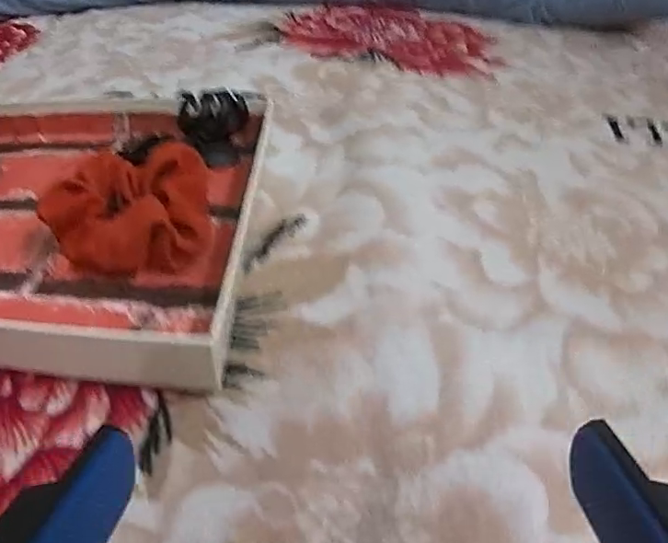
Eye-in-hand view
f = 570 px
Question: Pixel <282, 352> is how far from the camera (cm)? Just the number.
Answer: 26.5

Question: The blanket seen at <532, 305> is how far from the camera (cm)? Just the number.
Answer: 29.0

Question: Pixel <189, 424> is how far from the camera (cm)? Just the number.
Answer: 23.5

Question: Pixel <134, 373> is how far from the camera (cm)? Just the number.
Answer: 23.7

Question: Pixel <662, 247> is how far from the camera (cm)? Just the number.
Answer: 33.4

